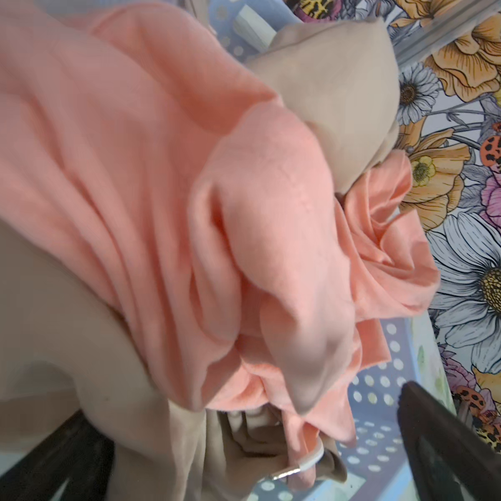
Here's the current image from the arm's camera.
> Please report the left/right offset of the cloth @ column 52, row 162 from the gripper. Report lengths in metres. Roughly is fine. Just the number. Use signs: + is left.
0.05
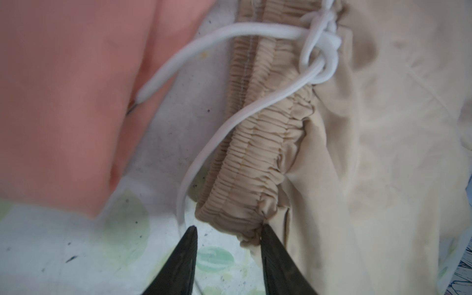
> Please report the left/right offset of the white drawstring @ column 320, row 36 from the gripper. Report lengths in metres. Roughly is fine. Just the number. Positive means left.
-0.04
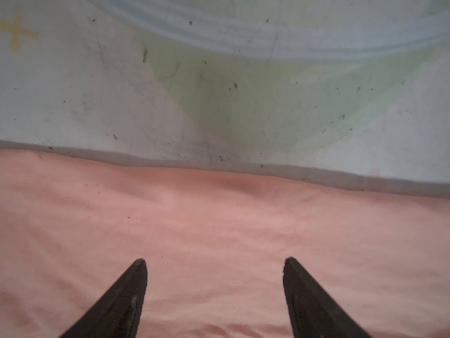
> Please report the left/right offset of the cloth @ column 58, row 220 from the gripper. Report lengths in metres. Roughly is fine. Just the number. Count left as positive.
0.11
